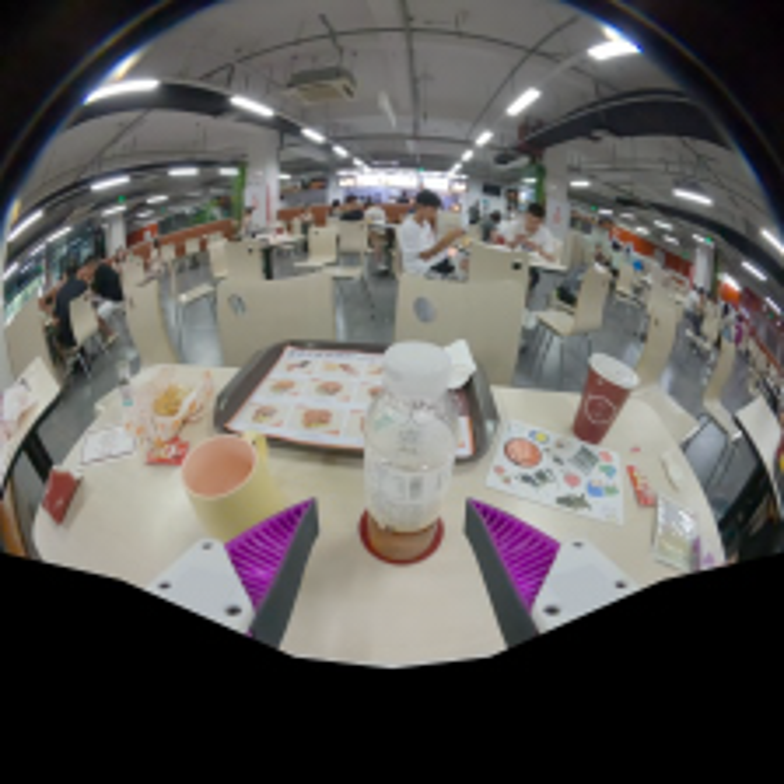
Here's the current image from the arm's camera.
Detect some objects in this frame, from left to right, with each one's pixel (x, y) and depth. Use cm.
beige chair: [145, 313]; 95.1 cm
red sauce packet: [162, 453]; 34.9 cm
beige chair: [218, 257]; 283.3 cm
yellow mug: [229, 484]; 29.5 cm
beige chair: [253, 316]; 76.3 cm
sticker sheet: [309, 397]; 48.6 cm
beige chair: [323, 239]; 327.4 cm
clear plastic bottle: [411, 432]; 18.7 cm
white crumpled napkin: [463, 365]; 52.7 cm
brown serving tray: [477, 393]; 46.6 cm
beige chair: [484, 313]; 75.4 cm
sticker sheet: [533, 463]; 38.4 cm
beige chair: [589, 313]; 161.7 cm
red paper cup: [610, 379]; 34.9 cm

